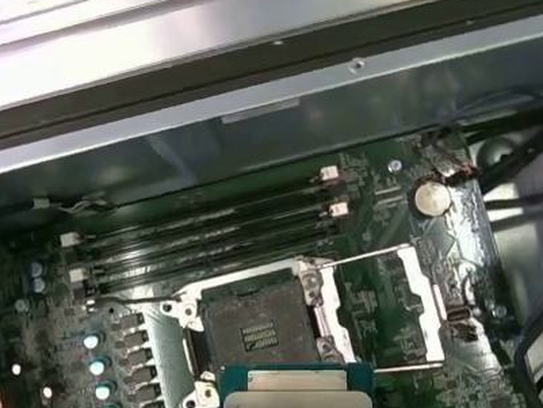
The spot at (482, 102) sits 292 millimetres from the camera.
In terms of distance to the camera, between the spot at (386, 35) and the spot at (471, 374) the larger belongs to the spot at (471, 374).
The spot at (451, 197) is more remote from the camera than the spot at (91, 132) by 146 millimetres.
